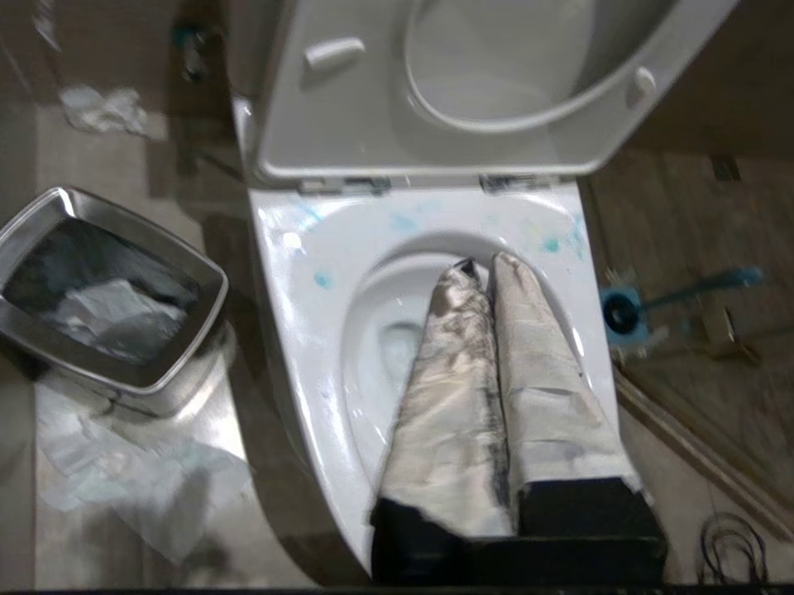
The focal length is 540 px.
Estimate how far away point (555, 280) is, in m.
0.650
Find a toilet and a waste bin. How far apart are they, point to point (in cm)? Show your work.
Toilet: at (433, 118), depth ≈ 51.4 cm
Waste bin: at (91, 287), depth ≈ 70.8 cm
Offset in the image plane ≈ 48.3 cm
Depth offset = 70.8 - 51.4 = 19.4 cm
Straight-line distance = √(offset in the image plane² + depth offset²) = √(48.3² + 19.4²) = 52.1 cm
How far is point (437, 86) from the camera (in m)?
0.496
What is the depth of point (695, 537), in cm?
100.9
